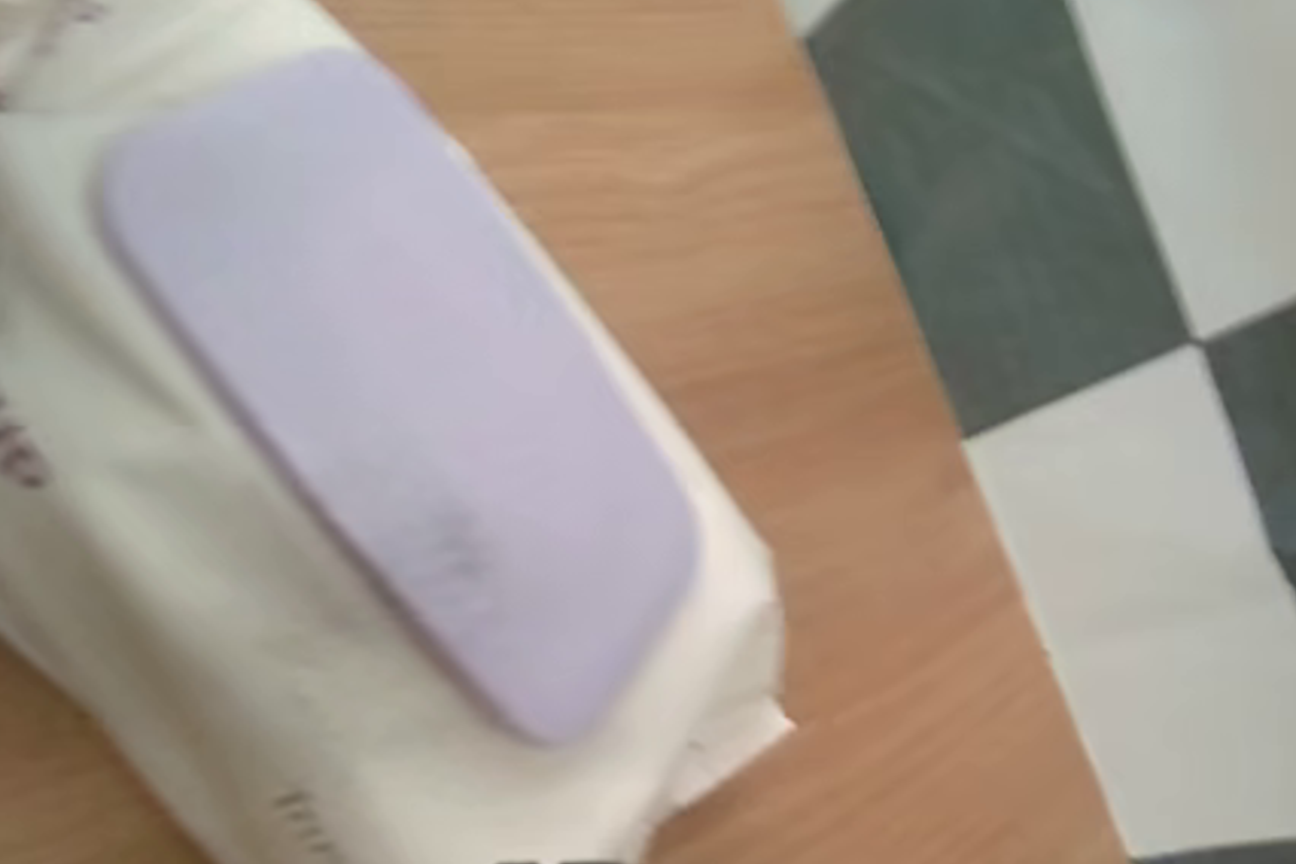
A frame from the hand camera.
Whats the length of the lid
4.6 inches.
